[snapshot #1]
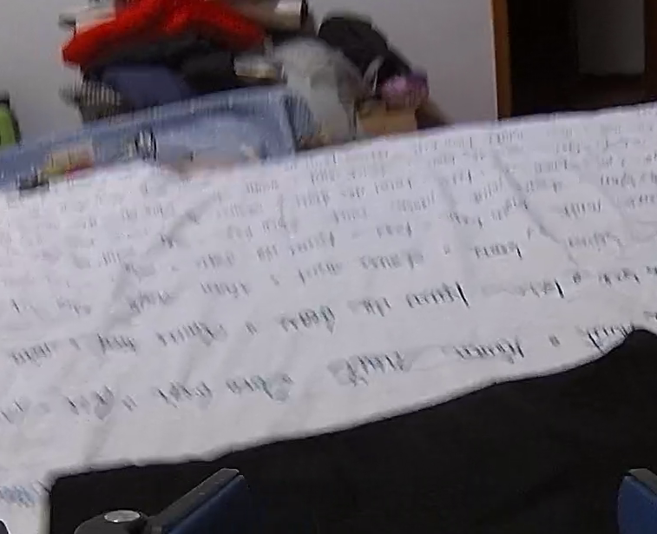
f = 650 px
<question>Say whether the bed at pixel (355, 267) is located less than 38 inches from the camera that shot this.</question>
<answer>Yep.</answer>
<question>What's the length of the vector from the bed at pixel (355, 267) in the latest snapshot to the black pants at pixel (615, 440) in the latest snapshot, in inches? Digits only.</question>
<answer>10</answer>
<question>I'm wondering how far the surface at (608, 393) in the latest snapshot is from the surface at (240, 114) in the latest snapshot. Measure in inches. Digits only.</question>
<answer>48</answer>
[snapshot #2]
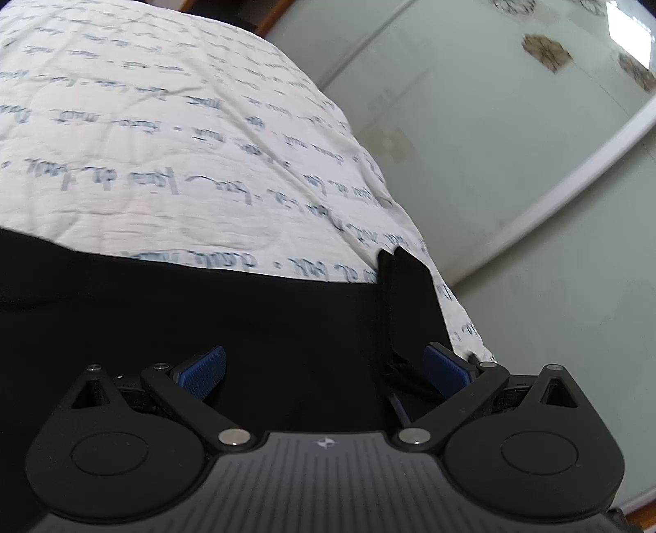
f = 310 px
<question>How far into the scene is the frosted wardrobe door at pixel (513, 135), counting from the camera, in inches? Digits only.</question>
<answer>20</answer>
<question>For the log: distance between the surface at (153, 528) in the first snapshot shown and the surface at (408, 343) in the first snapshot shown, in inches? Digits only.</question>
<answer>10</answer>
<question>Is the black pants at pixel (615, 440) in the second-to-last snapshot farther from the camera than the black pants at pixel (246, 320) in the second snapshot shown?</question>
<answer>Yep.</answer>
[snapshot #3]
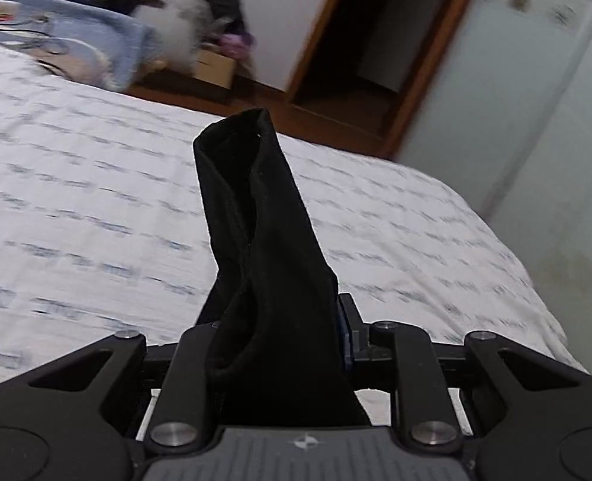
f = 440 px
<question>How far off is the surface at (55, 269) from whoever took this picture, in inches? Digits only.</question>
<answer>15</answer>
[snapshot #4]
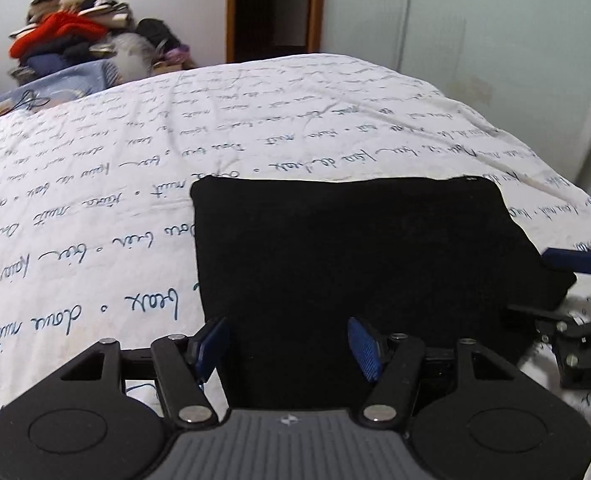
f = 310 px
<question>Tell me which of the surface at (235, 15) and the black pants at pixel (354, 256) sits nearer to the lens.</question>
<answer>black pants at pixel (354, 256)</answer>
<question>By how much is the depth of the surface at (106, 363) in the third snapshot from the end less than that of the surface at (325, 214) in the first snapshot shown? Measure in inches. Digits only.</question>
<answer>19</answer>
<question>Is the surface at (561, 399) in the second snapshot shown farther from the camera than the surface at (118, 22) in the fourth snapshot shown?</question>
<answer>Nope.</answer>
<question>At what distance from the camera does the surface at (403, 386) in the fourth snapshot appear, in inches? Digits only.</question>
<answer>3</answer>
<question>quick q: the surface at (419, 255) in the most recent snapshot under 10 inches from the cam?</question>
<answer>Yep.</answer>
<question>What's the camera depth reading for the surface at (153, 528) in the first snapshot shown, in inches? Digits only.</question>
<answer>4</answer>
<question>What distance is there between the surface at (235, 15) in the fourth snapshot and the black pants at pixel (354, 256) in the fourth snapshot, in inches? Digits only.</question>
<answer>115</answer>
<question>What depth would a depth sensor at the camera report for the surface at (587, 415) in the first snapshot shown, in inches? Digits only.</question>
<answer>10</answer>
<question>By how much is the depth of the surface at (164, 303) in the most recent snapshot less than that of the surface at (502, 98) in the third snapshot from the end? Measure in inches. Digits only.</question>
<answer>13</answer>
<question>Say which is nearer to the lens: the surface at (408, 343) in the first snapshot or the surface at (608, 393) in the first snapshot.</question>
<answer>surface at (608, 393) in the first snapshot</answer>
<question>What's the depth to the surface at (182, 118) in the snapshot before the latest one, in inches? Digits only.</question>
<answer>29</answer>
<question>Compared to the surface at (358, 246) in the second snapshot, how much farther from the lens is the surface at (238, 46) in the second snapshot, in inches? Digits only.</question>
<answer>6</answer>
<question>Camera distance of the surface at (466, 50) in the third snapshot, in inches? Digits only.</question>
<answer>60</answer>
